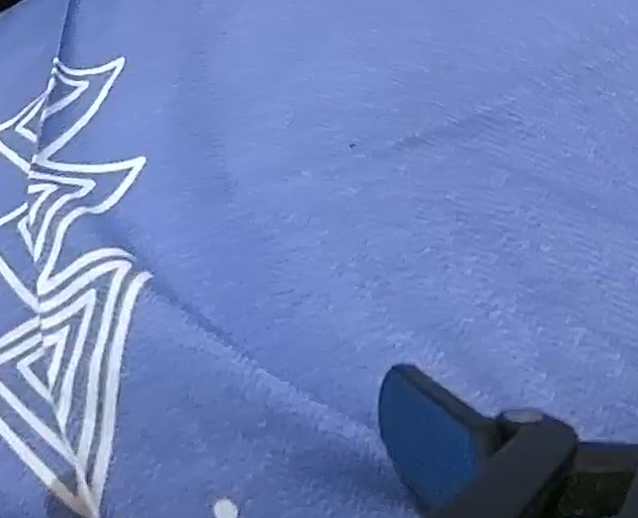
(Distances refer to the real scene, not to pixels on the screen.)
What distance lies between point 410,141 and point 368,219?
0.091 feet

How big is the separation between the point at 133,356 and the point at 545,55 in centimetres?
14.6

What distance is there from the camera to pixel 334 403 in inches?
6.94

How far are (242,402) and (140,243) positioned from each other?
0.075 m

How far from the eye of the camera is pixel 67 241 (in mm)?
212

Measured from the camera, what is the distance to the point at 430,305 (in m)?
0.183

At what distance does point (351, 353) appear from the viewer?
0.599 ft

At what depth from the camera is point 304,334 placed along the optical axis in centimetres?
19.0

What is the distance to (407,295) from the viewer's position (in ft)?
0.612

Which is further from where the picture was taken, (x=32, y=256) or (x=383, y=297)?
(x=32, y=256)

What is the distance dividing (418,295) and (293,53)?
10.8 centimetres

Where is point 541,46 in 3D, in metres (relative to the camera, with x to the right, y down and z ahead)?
(0.069, -0.062, 0.211)

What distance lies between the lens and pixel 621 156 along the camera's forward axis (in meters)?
0.183

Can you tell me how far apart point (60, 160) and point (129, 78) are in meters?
0.044

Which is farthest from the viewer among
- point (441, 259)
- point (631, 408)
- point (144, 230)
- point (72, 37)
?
point (72, 37)

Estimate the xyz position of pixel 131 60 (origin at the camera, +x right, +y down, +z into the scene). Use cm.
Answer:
(-7.4, -8.0, 28.3)

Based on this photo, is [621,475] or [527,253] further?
[527,253]

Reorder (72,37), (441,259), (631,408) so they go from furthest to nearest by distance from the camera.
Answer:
1. (72,37)
2. (441,259)
3. (631,408)

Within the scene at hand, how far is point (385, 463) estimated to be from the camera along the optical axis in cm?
16.2

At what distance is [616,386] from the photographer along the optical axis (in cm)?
15.7

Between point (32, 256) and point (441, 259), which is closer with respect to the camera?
point (441, 259)

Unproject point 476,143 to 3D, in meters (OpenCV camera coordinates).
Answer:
(0.045, -0.031, 0.202)

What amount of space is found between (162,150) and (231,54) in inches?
1.81
